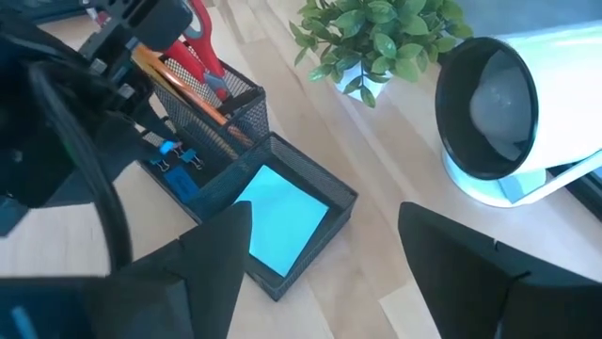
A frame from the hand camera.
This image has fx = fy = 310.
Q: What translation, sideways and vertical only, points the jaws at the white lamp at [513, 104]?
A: 15.0 centimetres right; 2.2 centimetres up
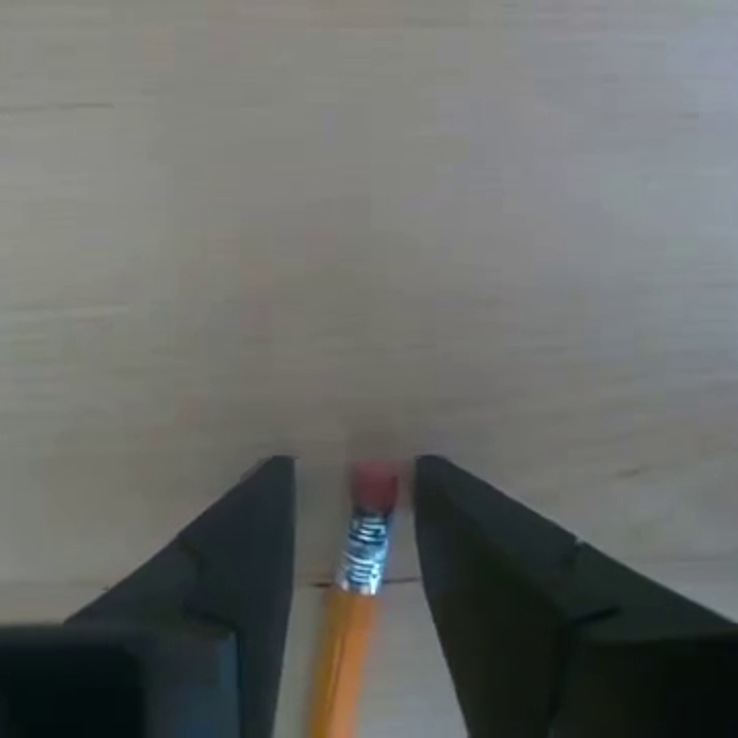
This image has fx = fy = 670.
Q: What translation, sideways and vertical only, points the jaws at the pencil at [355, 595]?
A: 0.2 centimetres left; 1.5 centimetres down
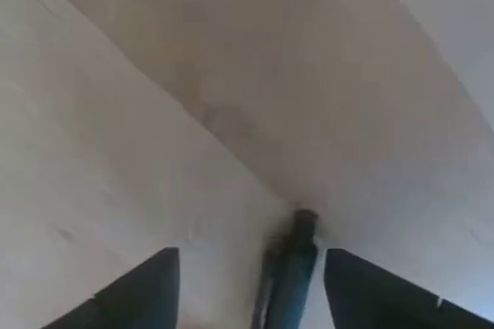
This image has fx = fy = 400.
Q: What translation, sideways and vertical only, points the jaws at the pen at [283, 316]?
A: 0.7 centimetres right; 1.3 centimetres down
